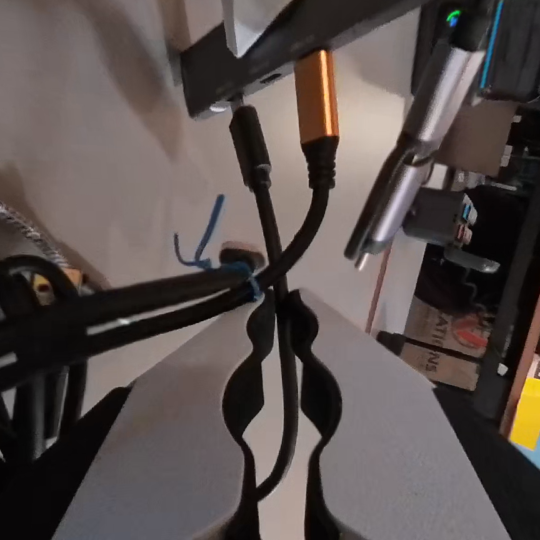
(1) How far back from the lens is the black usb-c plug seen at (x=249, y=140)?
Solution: The black usb-c plug seen at (x=249, y=140) sits 144 millimeters from the camera.
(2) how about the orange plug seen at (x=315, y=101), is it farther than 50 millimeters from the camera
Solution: Yes
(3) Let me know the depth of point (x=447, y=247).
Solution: The depth of point (x=447, y=247) is 472 millimeters.
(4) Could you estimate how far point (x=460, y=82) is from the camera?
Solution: The distance between the lens and point (x=460, y=82) is 108 millimeters.
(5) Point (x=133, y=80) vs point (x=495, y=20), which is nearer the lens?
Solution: For point (x=133, y=80) versus point (x=495, y=20), closer to the camera is point (x=133, y=80).
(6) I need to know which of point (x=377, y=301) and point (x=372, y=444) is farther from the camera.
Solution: Measured from the camera, the farther of point (x=377, y=301) and point (x=372, y=444) is point (x=377, y=301).
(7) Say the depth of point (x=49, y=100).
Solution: The z-distance from the camera to point (x=49, y=100) is 146 millimeters.
